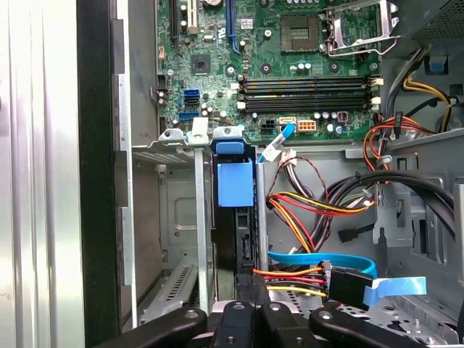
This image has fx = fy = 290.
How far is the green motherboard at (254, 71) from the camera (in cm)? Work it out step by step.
Real size ≈ 24.7 cm
Edge pixels: (157, 71), (378, 71)
Size in the image = 378 - 157 = 221 px
Distance = focal length · real size / size in the image = 290 · 24.7 / 221 = 32.4 cm
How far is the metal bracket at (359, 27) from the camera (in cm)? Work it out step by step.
Real size ≈ 6.4 cm
Edge pixels: (329, 29), (394, 26)
Size in the image = √((394 - 329)² + (29 - 26)²) = 65 px
Distance = focal length · real size / size in the image = 290 · 6.4 / 65 = 28.6 cm
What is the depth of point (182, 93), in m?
0.317
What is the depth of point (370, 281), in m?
0.116
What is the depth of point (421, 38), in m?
0.285
